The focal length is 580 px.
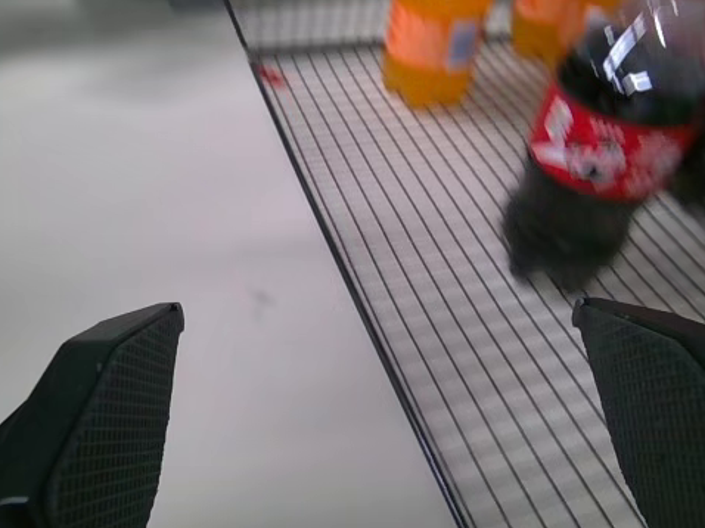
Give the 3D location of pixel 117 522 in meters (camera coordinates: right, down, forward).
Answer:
(-0.029, 0.032, 0.068)

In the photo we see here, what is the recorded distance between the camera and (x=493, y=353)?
0.267 metres

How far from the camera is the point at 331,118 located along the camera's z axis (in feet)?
1.260

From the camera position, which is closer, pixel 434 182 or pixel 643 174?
pixel 643 174

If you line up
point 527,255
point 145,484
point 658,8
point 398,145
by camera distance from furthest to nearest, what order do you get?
1. point 398,145
2. point 527,255
3. point 658,8
4. point 145,484

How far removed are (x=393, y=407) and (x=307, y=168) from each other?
0.529 feet

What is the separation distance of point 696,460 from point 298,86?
0.375 metres

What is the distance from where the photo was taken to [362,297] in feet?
0.922

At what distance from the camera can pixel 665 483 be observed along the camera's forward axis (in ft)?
0.255

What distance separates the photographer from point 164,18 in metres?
0.452

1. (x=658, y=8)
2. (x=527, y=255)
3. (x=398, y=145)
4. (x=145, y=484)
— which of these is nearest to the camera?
(x=145, y=484)

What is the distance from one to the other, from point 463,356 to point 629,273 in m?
0.114

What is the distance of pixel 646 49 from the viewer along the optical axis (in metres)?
0.224

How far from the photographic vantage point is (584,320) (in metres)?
0.102

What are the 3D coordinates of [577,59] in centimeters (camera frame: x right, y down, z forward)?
(9.0, -8.2, 24.1)

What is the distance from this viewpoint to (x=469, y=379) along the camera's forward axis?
25.5cm

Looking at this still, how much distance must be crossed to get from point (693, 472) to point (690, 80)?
20.3 cm

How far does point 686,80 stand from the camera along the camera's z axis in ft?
0.749

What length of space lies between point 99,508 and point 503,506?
7.30 inches

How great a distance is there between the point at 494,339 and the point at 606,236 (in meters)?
0.070

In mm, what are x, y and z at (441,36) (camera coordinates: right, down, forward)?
(54, -138, 363)

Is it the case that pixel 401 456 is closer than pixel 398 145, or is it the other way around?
pixel 401 456

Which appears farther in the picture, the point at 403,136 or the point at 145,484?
the point at 403,136
